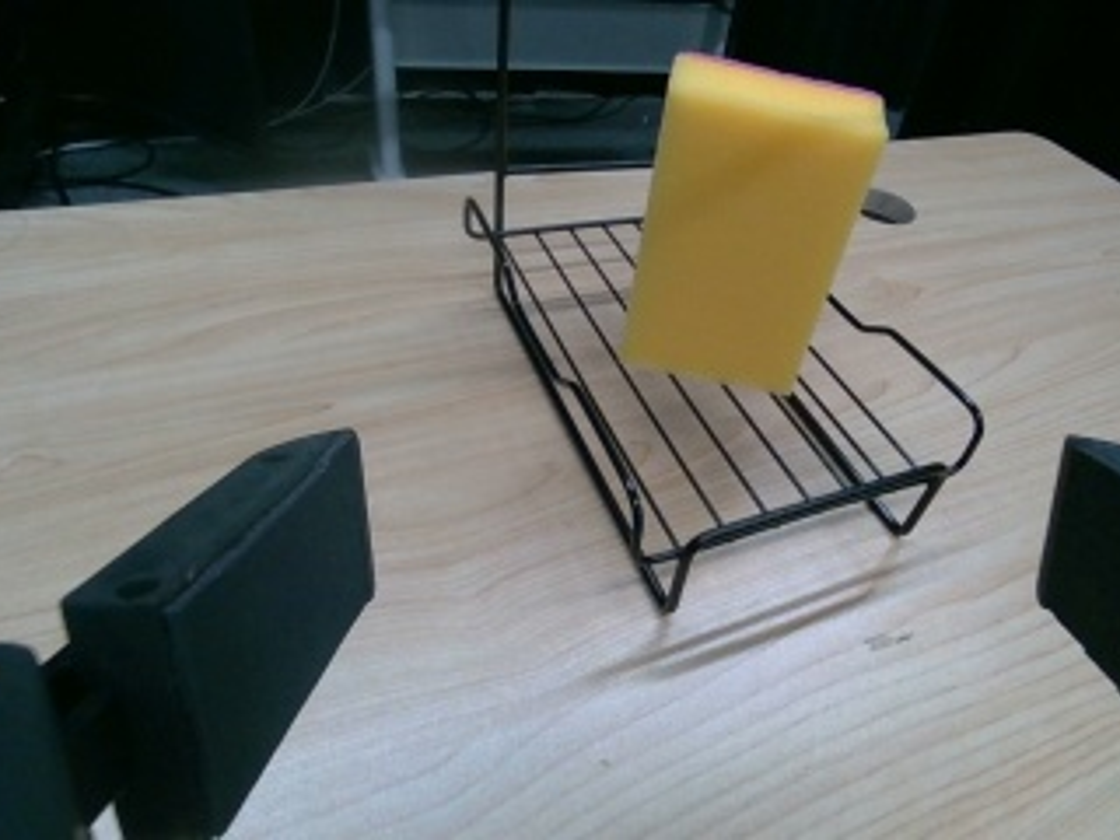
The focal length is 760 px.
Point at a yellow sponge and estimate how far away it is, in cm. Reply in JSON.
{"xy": [771, 134], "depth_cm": 23.4}
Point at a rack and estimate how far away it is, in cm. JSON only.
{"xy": [719, 463], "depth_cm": 31.8}
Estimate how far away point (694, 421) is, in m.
0.334
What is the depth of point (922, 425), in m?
0.356
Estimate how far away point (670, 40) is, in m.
1.807
